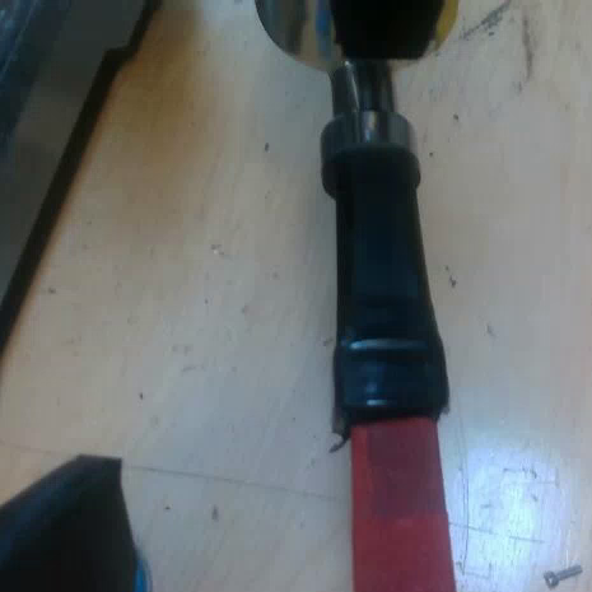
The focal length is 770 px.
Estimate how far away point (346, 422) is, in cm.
17.5
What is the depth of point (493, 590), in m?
0.273
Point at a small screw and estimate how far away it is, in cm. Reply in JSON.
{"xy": [553, 578], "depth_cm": 27.1}
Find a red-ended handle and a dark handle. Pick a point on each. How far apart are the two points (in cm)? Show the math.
Red-ended handle: pixel (402, 550), depth ≈ 16.4 cm
Dark handle: pixel (388, 357), depth ≈ 17.1 cm
Difference across the image ≈ 4.1 cm
Depth difference = 17.1 - 16.4 = 0.7 cm
Total distance = sqrt(difference across the image^2 + depth difference^2) = sqrt(4.1^2 + 0.7^2) = 4.2 cm
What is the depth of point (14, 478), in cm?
29.5
